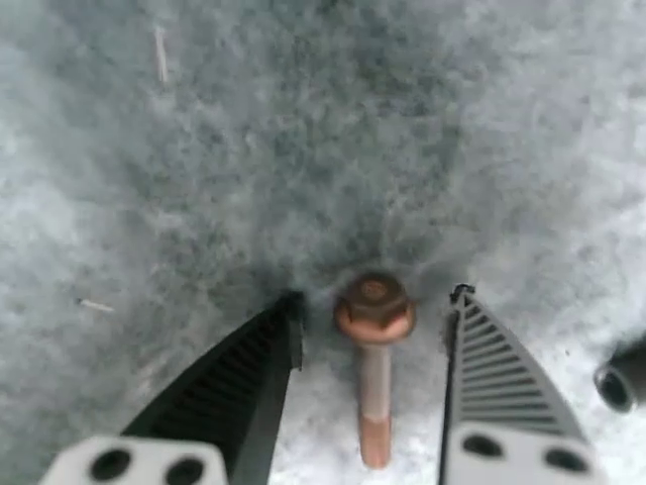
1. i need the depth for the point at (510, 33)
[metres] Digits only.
0.10
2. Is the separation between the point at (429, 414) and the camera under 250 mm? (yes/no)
yes
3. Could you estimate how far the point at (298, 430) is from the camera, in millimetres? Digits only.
142
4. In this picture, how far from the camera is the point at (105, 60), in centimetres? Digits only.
8
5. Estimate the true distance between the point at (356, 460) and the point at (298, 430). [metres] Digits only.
0.03
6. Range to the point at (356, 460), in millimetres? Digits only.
157
